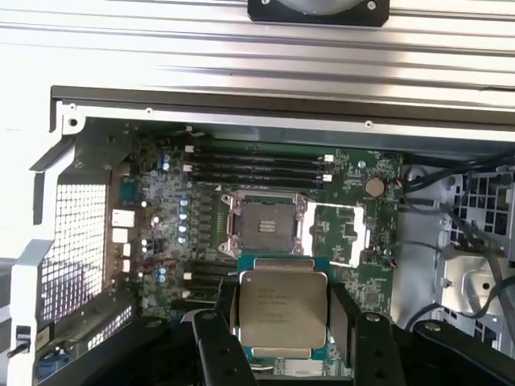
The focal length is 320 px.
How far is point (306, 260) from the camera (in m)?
0.161
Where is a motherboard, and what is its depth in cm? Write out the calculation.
Position in the image: (219, 201)
Edge pixels: (138, 221), (395, 239)
Size in the image = √((395 − 138)² + (239 − 221)²) = 258 px
True size ≈ 28.3 cm
Distance = focal length × true size ÷ size in the image = 320 × 28.3 ÷ 258 = 35.1 cm
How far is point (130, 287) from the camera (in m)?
0.356
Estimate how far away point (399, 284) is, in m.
0.368
